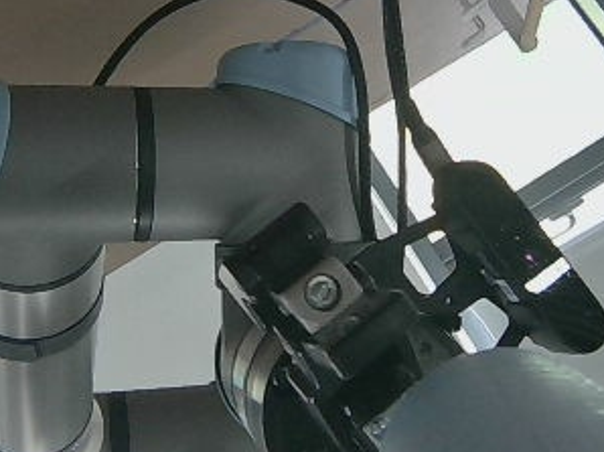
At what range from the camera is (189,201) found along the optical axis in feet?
1.446

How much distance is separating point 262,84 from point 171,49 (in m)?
0.450

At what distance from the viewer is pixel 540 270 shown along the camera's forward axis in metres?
0.363

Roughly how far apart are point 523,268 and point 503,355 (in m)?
0.165

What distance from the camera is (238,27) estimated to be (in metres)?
0.917

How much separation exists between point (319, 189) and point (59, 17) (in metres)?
0.372

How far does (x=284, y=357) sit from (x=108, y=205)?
4.34 inches

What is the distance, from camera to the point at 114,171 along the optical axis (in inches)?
16.59

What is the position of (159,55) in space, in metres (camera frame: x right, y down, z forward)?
(-0.135, -0.161, 0.883)

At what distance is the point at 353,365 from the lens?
0.302m

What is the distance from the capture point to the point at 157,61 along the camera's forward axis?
89.4 cm

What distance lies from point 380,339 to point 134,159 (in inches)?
6.61

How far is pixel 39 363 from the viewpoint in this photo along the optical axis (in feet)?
1.652

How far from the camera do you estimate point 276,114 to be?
1.495 feet

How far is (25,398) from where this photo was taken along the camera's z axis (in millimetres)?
522

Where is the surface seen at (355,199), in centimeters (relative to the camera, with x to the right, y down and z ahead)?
(2.7, -1.3, 47.8)

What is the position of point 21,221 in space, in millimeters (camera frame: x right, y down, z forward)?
(-122, -2, 413)
